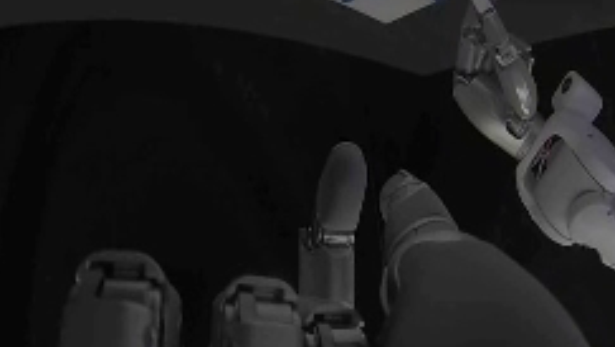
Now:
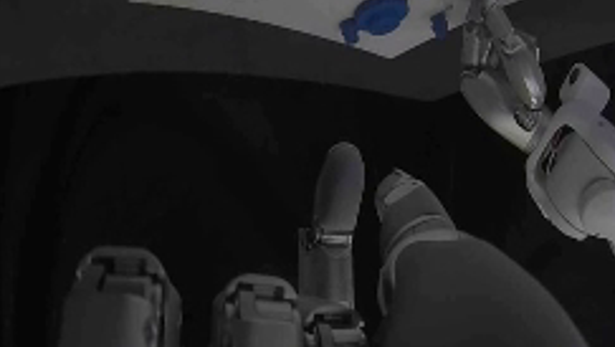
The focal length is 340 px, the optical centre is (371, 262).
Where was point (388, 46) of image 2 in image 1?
[384, 9]
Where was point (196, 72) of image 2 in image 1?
[186, 23]
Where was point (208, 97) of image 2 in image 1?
[198, 50]
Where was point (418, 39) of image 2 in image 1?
[416, 4]
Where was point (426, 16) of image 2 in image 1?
out of view
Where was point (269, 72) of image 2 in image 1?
[261, 29]
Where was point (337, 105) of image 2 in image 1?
[330, 69]
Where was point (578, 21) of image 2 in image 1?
[577, 1]
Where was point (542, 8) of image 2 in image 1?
out of view
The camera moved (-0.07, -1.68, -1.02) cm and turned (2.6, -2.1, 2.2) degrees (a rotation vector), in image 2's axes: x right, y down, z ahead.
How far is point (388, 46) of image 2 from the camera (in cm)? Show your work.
In image 1: (384, 9)
Lens distortion: too large to triangulate
Depth ≈ 44.9 cm
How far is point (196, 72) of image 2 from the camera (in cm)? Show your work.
In image 1: (186, 23)
Lens distortion: too large to triangulate
Depth ≈ 35.4 cm
